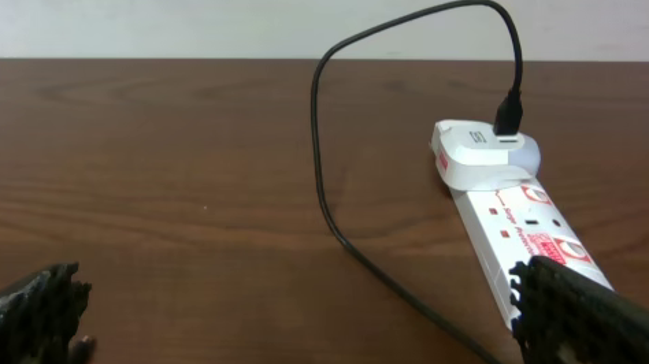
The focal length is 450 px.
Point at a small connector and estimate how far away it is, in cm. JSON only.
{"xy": [508, 115], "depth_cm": 33.1}
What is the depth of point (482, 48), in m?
0.585
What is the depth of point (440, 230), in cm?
32.2
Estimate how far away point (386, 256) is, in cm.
30.5
